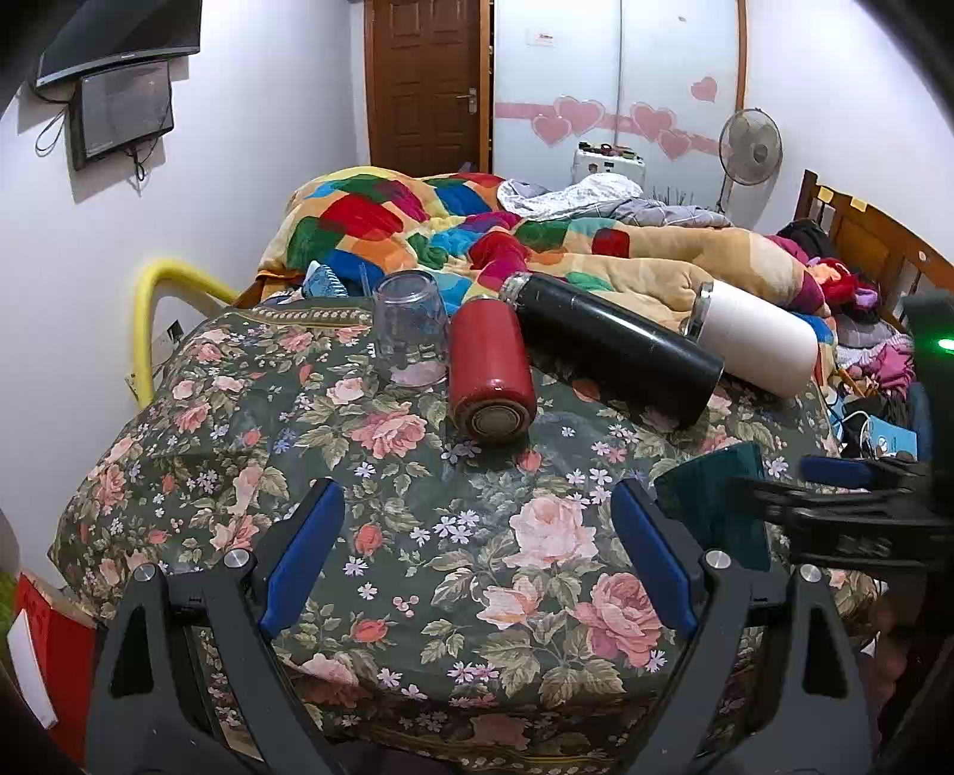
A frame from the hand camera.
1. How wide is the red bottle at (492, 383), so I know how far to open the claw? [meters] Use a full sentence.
The real-world width of the red bottle at (492, 383) is close to 0.056 m.
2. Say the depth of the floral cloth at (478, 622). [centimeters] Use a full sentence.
The camera is separated from the floral cloth at (478, 622) by 18.2 cm.
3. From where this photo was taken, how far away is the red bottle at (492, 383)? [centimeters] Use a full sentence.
The red bottle at (492, 383) lies at roughly 24.1 cm from the camera.
